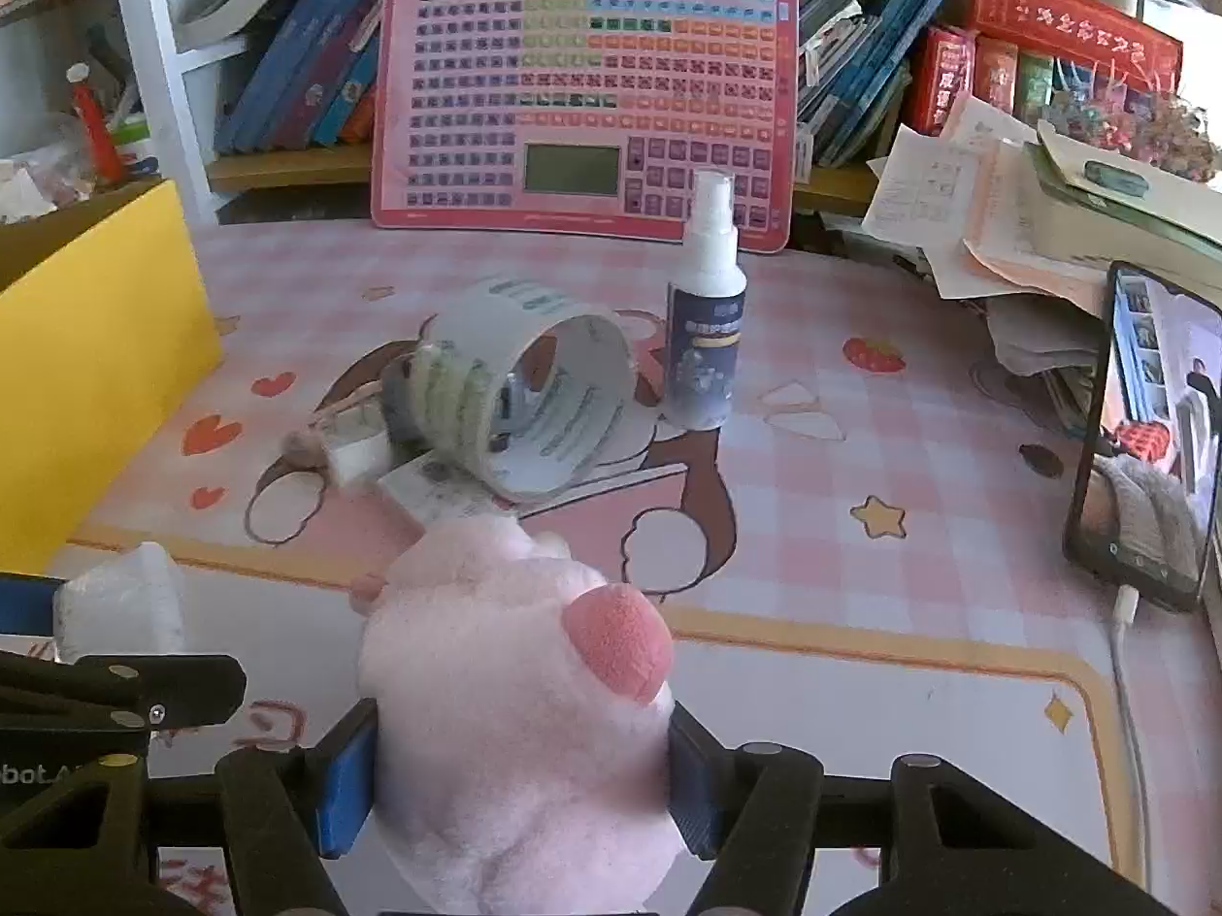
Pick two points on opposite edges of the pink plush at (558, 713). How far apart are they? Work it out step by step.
True span ≈ 5.0 cm
Endpoints: (379, 724), (673, 707)
Span in pixels = √((673 − 379)² + (724 − 707)²) = 294 px
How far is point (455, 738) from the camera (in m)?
0.113
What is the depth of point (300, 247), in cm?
51.2
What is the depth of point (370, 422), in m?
0.296
